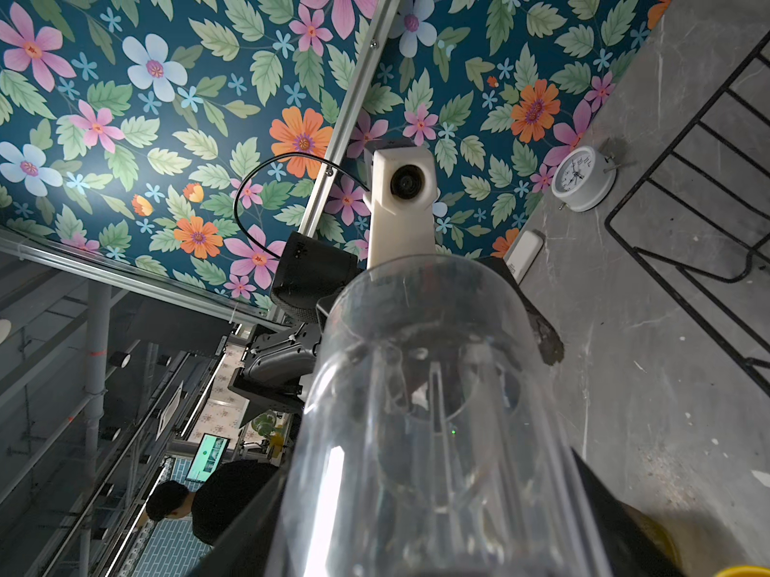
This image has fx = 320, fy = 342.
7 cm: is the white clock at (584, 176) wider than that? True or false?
true
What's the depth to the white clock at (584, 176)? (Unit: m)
about 0.488 m
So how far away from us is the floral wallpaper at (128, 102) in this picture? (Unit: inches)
about 21.6 in
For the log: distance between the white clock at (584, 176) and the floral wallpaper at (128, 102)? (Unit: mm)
about 761 mm
